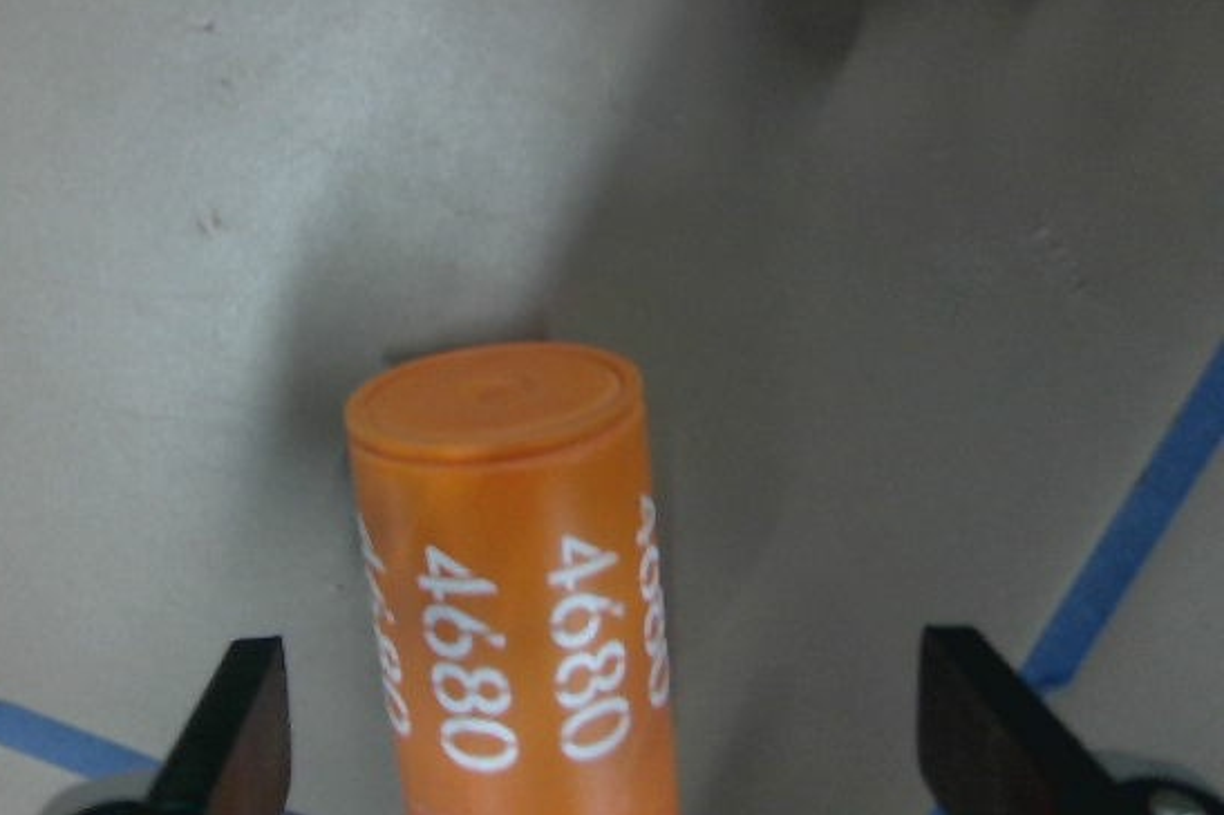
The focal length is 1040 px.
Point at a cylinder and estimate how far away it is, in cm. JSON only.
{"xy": [500, 457], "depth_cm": 14.6}
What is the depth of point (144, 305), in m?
0.182
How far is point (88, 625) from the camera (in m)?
0.197
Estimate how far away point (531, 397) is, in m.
0.160
